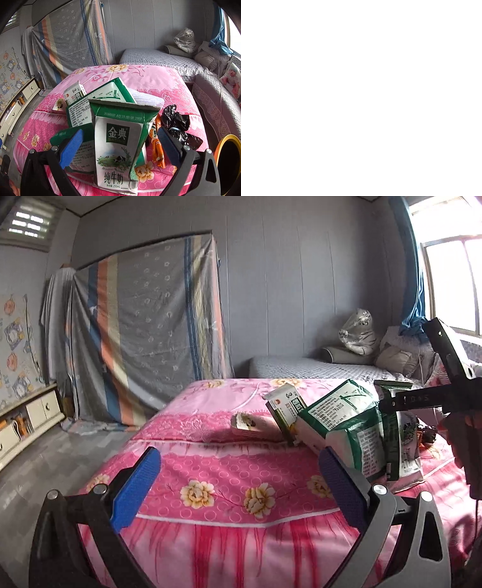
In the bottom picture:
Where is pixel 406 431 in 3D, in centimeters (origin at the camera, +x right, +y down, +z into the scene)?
(24.5, 5.8, 20.7)

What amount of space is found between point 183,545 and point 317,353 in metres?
2.192

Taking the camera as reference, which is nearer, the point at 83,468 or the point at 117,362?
the point at 83,468

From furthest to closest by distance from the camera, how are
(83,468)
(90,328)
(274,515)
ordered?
(90,328) > (83,468) > (274,515)

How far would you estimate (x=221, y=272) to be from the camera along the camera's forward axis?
1.742 m

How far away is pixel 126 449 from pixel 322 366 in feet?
5.331

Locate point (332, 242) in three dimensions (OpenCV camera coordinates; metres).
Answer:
(1.094, -1.769, 1.622)

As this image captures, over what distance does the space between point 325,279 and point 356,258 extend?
24.88 inches

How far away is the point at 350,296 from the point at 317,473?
91.99 inches

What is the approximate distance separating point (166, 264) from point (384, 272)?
8.640 feet

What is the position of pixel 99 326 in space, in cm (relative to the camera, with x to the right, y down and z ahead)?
(-126.9, -58.6, 134.2)

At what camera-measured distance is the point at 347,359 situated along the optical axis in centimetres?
175.2

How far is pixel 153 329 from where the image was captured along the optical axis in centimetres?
140.2

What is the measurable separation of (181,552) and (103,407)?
1.876 m

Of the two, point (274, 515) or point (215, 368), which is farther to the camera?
point (215, 368)

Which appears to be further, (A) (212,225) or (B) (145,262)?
(A) (212,225)

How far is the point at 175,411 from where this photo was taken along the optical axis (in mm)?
491

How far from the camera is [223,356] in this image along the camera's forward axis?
1561mm

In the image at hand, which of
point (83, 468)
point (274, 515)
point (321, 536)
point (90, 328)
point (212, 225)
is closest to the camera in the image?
point (321, 536)

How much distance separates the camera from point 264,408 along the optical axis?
1.614ft

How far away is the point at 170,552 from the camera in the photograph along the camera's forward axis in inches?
5.44

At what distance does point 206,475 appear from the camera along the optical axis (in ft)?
0.860

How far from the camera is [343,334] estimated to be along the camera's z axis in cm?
173.8
